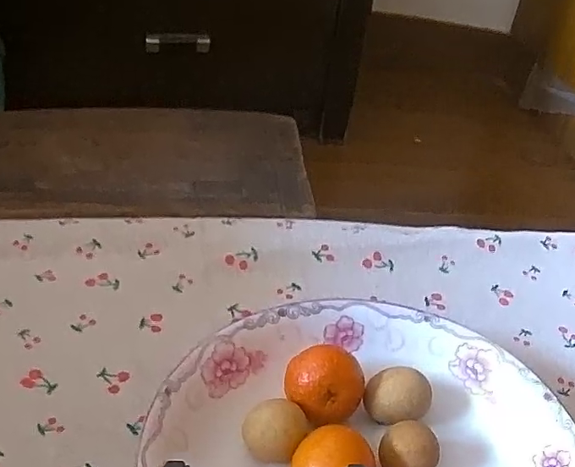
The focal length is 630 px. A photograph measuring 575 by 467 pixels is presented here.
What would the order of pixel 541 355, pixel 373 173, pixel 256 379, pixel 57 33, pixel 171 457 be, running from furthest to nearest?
1. pixel 373 173
2. pixel 57 33
3. pixel 541 355
4. pixel 256 379
5. pixel 171 457

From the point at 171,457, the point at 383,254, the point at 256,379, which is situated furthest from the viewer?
the point at 383,254

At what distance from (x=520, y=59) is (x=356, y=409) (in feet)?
4.13

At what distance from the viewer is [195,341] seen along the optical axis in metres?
0.31

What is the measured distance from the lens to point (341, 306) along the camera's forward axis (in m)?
0.30

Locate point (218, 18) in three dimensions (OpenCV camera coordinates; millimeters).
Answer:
(-97, -315, 880)

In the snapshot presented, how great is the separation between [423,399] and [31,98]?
32.47 inches

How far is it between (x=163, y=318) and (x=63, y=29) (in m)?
0.68

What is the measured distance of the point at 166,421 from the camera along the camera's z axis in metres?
0.23

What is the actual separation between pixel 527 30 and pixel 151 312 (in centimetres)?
123.6

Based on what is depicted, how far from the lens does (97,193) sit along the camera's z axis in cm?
40.7

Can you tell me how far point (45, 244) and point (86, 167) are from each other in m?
0.09

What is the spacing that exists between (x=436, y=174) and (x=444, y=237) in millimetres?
633

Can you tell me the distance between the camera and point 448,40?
1337 mm

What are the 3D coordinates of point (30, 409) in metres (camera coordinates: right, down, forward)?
(-0.117, 0.077, 0.262)

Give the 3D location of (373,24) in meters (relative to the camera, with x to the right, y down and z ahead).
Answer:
(0.182, -0.448, 1.294)

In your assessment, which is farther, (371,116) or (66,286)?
(371,116)

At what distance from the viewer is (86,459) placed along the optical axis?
24.5 centimetres

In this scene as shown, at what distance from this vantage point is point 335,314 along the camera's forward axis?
296 millimetres

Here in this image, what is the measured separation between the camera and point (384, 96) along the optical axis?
1.22m

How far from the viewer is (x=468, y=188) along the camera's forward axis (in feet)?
3.27

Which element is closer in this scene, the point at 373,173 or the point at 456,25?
the point at 373,173

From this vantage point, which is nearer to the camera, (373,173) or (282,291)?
(282,291)
